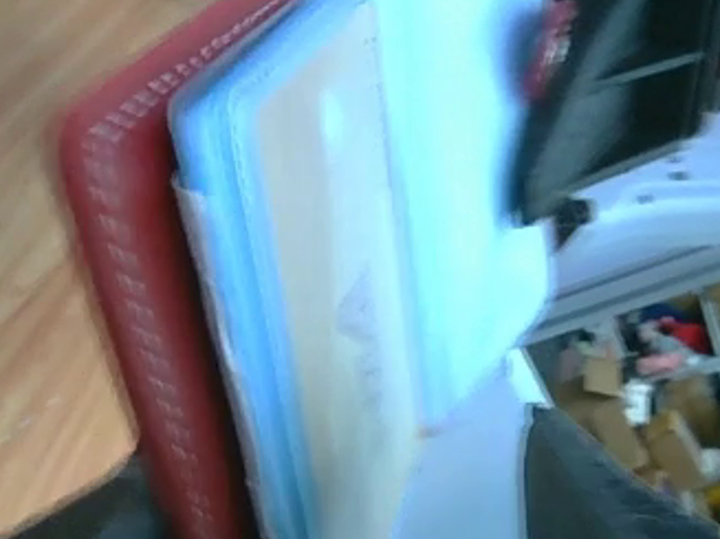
### How far does the camera sit from pixel (x=144, y=115) in cm? Roughly is fine.
9 centimetres

### From this vantage point, how far off is pixel (x=64, y=397) in cm? Roughly is fine.
33 centimetres

### Does pixel (x=348, y=135) lie farther from the camera than pixel (x=1, y=260)? Reply YES or NO.
NO

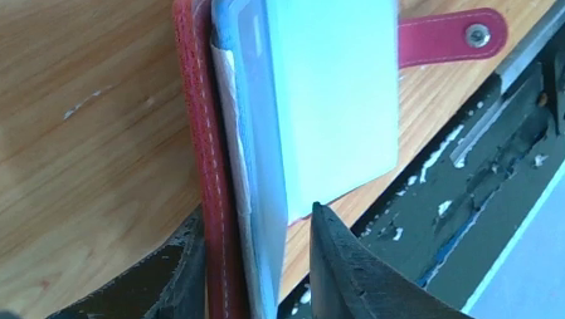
### How far does the camera sit from pixel (x=106, y=291) in cm? Roughly is fine.
9 centimetres

### From this vantage point, how far off is pixel (x=244, y=303) in cm? Roughly is fine.
13 centimetres

### Does pixel (x=485, y=303) lie farther from the camera than pixel (x=342, y=74)? Reply YES or NO.
YES

